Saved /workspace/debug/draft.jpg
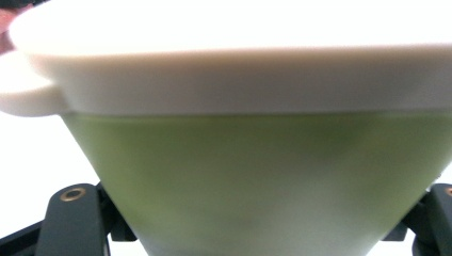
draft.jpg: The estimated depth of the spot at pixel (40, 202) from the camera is 16 cm.
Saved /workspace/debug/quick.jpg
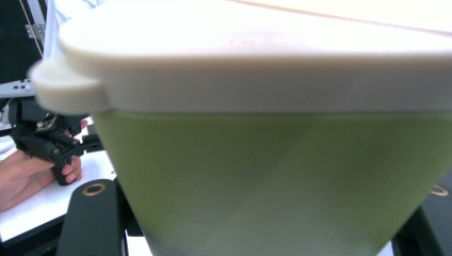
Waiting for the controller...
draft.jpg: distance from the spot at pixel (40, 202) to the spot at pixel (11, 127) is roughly 10 cm
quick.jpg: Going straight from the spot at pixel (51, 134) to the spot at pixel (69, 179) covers 9 cm.
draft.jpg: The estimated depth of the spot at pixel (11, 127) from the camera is 22 cm.
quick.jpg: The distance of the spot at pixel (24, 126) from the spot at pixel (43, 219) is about 13 cm.
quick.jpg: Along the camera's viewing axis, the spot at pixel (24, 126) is 29 cm out.
